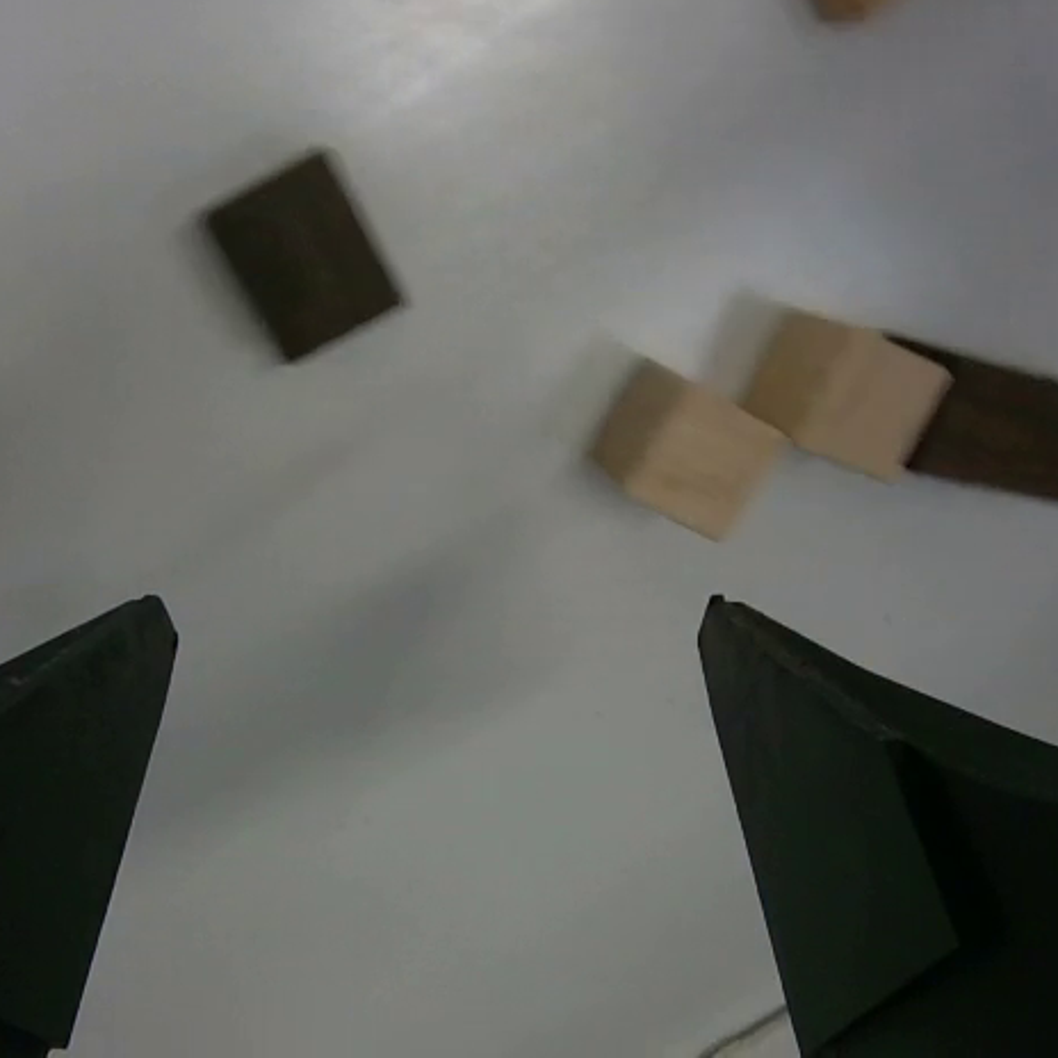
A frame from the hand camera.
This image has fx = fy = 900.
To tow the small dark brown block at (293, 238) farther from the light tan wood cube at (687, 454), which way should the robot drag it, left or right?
left
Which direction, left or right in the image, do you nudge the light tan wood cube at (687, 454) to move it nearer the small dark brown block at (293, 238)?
left
